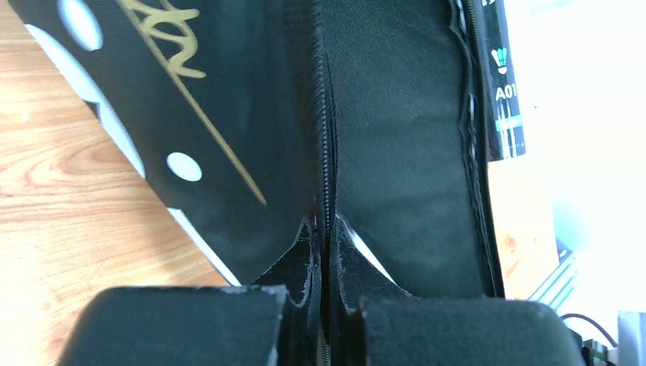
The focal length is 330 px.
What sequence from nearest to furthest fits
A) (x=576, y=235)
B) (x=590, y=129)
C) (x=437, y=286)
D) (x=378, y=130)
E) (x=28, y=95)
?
(x=28, y=95)
(x=378, y=130)
(x=437, y=286)
(x=590, y=129)
(x=576, y=235)

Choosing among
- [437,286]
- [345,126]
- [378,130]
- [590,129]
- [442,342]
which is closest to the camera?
[442,342]

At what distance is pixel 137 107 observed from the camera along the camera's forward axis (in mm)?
210

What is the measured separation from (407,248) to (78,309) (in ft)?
0.893

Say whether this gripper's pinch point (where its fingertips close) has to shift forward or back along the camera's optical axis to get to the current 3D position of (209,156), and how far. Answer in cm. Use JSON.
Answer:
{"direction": "forward", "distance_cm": 7.9}

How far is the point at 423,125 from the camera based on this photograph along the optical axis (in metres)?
0.341

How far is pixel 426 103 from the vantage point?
342 mm

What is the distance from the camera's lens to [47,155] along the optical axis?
202 millimetres

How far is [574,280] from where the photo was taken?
0.673 meters

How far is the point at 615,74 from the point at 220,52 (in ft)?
2.102

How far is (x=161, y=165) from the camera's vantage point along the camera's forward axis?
21.9 centimetres

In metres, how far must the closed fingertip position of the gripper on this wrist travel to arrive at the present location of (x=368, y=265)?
0.058

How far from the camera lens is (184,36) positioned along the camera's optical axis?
0.219 meters

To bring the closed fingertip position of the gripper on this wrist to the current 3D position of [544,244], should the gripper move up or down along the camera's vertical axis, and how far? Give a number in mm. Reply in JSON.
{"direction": "down", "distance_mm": 89}

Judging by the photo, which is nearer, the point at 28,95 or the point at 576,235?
the point at 28,95

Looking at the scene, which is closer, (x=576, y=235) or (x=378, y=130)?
(x=378, y=130)

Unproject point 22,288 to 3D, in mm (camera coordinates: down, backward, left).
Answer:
(61, -194, 182)

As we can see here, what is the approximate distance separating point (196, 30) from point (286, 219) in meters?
0.143

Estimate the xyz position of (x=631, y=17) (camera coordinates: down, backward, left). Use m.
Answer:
(-0.261, -0.504, -0.466)

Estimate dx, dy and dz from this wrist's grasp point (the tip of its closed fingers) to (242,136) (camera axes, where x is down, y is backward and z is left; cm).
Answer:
(-5.2, -8.4, 6.0)

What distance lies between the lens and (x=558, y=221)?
0.675 meters

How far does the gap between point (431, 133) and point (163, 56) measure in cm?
25.6

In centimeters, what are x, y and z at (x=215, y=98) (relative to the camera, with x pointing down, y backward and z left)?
(-6.1, -22.8, 7.9)

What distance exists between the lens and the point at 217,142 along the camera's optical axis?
229mm

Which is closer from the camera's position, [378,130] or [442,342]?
[442,342]

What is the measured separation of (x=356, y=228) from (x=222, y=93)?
0.161m

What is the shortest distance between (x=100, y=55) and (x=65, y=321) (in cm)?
16.7
